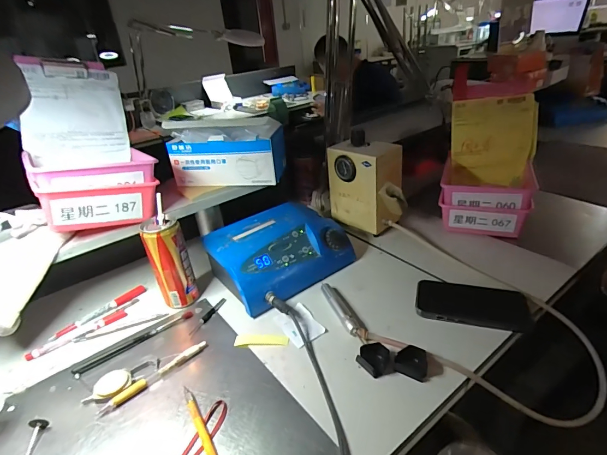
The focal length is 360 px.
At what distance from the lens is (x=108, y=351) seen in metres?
0.495

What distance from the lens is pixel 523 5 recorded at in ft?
4.086

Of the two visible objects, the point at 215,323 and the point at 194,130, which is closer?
the point at 215,323

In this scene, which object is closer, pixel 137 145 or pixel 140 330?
pixel 140 330

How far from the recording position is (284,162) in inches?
25.97

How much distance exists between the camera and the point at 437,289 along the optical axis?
541 millimetres

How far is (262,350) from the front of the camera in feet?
1.582

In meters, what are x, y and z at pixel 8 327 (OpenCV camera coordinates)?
(-0.365, 0.124, 0.446)

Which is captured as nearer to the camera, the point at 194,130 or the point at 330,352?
the point at 330,352

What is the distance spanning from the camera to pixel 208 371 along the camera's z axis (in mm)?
457

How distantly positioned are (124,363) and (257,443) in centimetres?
21.6

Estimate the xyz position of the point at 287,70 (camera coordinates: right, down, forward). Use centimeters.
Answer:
(-11.0, -107.7, 246.3)

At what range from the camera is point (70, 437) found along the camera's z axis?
389 millimetres

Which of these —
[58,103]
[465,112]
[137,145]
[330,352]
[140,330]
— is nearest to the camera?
[330,352]

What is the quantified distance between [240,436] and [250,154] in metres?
0.406

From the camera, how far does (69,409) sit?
1.370 ft

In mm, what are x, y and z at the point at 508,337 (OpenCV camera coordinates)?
(266, 143, 468)

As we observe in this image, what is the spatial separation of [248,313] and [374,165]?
0.334 meters

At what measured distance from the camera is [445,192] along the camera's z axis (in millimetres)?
663

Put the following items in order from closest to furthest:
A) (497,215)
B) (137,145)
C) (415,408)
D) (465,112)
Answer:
(415,408) → (497,215) → (465,112) → (137,145)

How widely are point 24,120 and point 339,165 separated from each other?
503 mm

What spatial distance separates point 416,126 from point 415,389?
0.662 m

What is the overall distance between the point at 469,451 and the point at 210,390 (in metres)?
0.320
